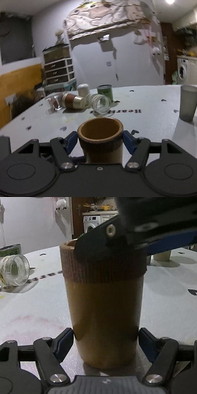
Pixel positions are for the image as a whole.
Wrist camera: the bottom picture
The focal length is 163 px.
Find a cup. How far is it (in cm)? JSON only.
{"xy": [104, 309], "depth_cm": 11.4}
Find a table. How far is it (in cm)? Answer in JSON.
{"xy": [182, 291], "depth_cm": 29.7}
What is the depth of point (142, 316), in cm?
23.7
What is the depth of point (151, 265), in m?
0.434
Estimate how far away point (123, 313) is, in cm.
11.7
